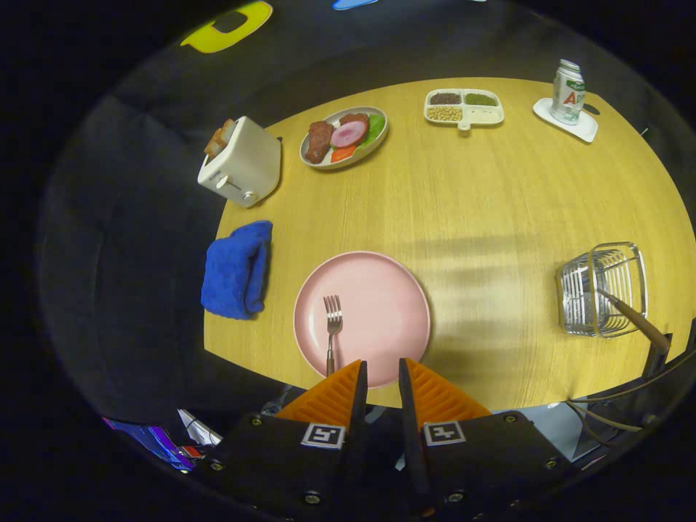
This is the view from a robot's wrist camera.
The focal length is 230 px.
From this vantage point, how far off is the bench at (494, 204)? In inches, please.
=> 10.9in
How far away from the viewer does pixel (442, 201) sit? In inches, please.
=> 12.5in
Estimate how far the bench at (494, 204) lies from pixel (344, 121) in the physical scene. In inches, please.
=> 15.6in
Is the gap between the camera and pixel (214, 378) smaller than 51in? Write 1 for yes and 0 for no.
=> 1
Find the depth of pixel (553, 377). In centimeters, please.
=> 16.4cm
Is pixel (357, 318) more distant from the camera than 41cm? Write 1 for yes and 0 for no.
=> 0
